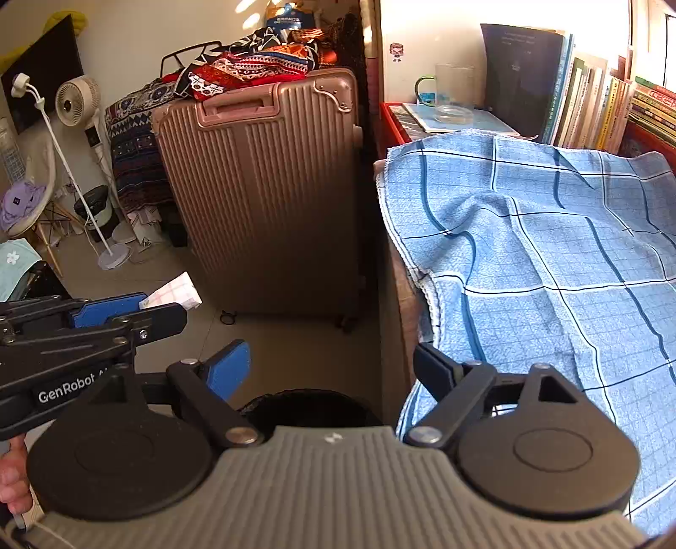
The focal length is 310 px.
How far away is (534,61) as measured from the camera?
1.171 feet

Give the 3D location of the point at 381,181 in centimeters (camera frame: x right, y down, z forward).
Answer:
(5.0, -9.6, 33.2)

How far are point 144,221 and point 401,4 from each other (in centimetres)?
145.5

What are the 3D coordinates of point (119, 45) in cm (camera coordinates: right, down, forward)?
(-111.2, -115.5, 101.2)

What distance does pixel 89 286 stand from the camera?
127.8 centimetres

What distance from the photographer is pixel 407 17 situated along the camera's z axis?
45.7cm

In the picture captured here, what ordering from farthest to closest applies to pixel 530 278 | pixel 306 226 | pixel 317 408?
1. pixel 306 226
2. pixel 317 408
3. pixel 530 278

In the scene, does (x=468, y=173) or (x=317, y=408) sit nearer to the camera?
(x=468, y=173)

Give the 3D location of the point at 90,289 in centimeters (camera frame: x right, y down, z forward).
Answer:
(-126.2, 10.0, 126.6)

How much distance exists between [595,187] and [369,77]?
0.522 meters

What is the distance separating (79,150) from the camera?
1.308m

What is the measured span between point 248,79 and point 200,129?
0.156 meters

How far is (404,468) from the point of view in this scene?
0.155ft

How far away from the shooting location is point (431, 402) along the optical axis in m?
0.185

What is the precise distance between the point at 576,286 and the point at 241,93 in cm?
65.5

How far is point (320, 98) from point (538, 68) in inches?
16.14

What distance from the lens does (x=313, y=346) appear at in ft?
3.226

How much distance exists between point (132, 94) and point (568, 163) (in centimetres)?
161.1

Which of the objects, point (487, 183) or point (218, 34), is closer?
point (487, 183)

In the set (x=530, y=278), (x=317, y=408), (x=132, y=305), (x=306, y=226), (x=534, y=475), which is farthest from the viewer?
(x=306, y=226)

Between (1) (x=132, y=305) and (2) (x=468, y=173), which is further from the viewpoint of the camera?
(2) (x=468, y=173)

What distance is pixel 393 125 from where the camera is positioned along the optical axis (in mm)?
457

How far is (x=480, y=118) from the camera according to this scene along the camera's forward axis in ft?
1.594
